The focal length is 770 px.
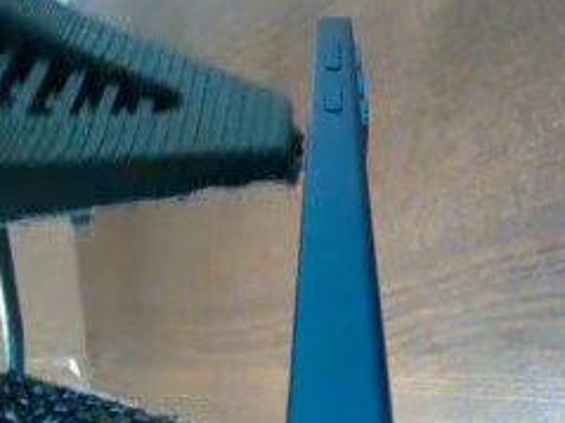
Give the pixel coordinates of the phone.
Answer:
(329, 310)

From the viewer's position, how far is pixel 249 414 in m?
0.52

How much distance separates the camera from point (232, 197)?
1.734 feet

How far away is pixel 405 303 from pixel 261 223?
0.513 ft

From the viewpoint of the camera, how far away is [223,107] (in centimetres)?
10.2

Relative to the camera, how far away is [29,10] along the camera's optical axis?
10.8 centimetres

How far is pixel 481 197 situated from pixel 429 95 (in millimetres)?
55

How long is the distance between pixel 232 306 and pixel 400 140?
0.23 meters

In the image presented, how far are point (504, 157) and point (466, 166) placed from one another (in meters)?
0.02

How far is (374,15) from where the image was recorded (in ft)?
1.21

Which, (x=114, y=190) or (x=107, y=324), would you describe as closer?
(x=114, y=190)

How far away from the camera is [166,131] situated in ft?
0.32

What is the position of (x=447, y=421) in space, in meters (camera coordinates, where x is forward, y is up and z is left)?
(0.334, -0.093, -0.074)

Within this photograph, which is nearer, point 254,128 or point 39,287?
point 254,128

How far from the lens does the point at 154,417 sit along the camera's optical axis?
18.5 cm

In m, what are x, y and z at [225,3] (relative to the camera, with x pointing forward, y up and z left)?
(0.526, 0.141, 0.037)

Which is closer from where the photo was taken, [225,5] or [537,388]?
[537,388]

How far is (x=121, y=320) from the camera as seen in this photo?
79.3 centimetres
